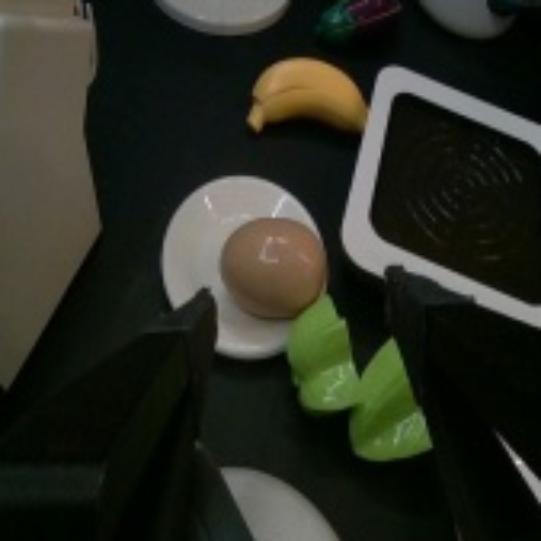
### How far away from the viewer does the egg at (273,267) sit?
25.0 centimetres

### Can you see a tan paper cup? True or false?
False

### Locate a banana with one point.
(308,97)

